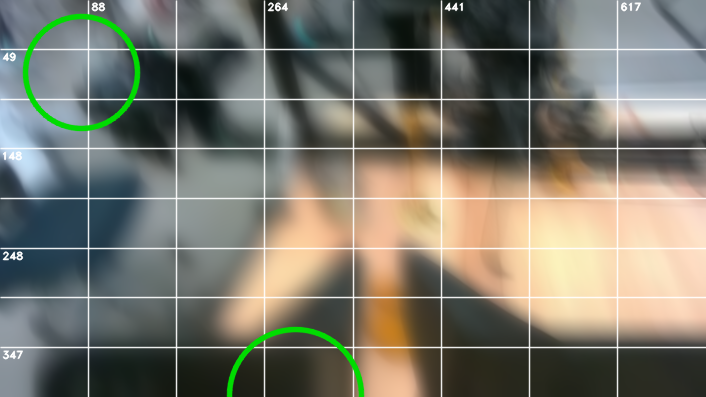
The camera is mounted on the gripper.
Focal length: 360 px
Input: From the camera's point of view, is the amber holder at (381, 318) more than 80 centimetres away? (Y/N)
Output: N
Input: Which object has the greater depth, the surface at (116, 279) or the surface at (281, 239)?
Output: surface at (116, 279)
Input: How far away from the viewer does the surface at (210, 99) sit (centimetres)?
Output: 77.2
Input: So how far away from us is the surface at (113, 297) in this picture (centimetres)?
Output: 150.7
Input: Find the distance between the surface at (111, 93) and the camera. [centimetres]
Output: 61.4
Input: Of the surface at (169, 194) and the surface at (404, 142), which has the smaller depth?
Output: surface at (404, 142)
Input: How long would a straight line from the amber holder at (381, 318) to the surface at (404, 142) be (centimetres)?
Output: 37.0
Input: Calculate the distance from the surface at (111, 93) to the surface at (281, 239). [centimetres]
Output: 39.1
